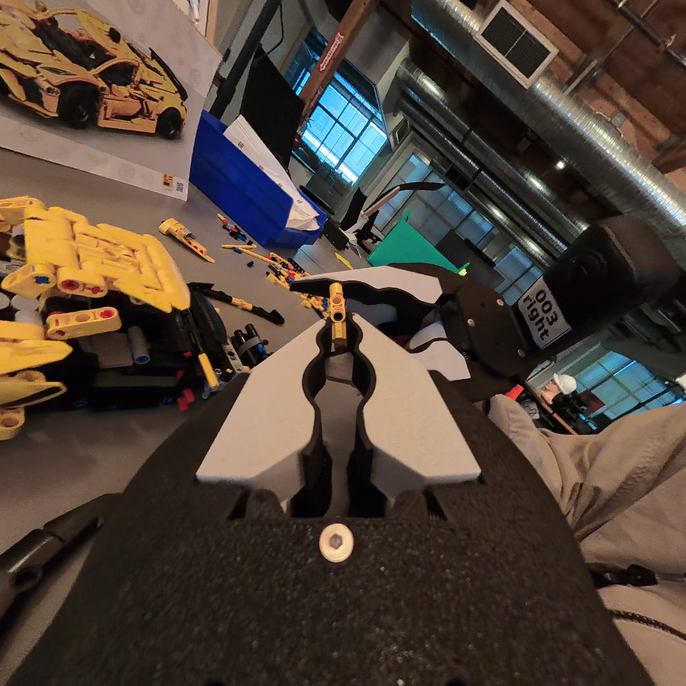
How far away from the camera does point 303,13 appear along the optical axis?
4387mm

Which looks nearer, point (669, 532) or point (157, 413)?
point (157, 413)

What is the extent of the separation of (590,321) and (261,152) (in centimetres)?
69.7

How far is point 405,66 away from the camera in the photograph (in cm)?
462.2

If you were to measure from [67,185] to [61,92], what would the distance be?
0.081 m

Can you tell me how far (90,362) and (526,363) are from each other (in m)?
0.250

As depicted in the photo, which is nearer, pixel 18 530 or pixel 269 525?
pixel 269 525

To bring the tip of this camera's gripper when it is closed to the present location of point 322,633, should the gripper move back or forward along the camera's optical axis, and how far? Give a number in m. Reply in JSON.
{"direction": "back", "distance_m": 0.112}

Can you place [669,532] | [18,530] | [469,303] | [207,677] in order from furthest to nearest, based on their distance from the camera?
[669,532] > [469,303] > [18,530] > [207,677]

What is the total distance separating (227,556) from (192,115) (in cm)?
52.4

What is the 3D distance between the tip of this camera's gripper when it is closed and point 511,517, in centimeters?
11.2

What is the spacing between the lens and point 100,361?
14.7 cm

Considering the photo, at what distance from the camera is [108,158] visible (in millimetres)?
326

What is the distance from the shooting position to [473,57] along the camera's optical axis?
113.07 inches

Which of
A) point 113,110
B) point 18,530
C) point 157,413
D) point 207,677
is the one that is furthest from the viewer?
point 113,110

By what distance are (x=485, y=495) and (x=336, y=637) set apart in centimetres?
3.8

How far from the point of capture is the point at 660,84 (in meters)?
2.601

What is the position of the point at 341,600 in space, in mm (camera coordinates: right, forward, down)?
(0, 43, 39)

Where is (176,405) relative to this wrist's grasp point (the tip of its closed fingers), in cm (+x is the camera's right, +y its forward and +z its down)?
(-10.7, 3.2, 5.5)

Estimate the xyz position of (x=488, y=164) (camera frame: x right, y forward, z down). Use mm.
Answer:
(2372, 4700, -2920)

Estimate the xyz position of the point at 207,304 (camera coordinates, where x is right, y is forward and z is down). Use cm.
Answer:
(-9.9, 21.1, -2.8)

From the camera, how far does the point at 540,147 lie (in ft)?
13.183

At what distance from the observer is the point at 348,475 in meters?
0.242

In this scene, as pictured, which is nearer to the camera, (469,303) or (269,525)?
(269,525)

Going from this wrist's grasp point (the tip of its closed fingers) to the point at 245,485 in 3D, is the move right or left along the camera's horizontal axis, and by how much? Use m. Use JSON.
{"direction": "left", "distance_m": 0.021}

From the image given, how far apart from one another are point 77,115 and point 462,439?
43.7 cm

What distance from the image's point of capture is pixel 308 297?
48.0 cm
